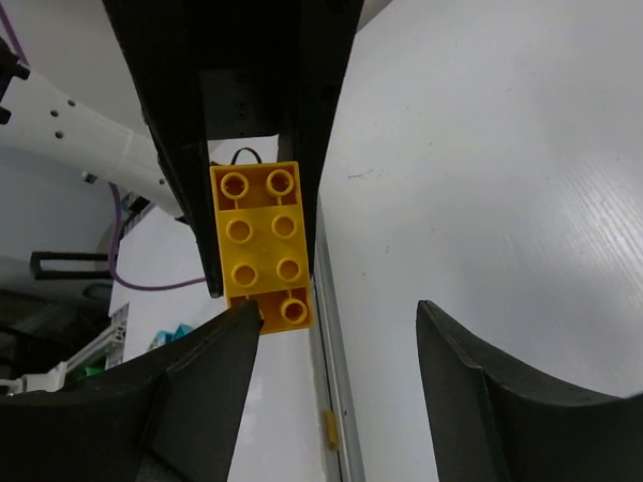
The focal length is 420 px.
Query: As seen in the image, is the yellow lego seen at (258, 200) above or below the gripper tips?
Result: In the image, the yellow lego seen at (258, 200) is above the gripper tips.
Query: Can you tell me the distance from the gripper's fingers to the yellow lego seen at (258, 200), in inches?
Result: It measures 1.9 in.
